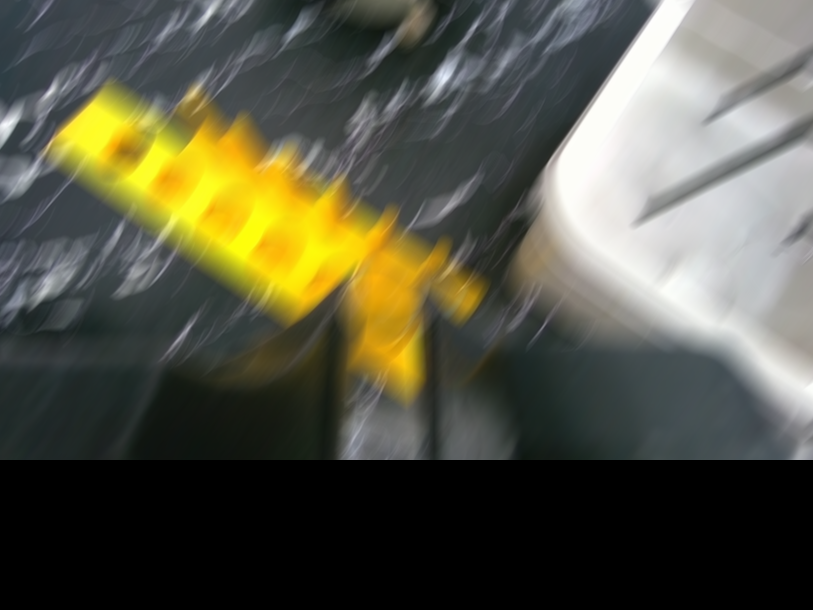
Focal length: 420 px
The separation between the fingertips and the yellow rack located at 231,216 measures 10.2cm.
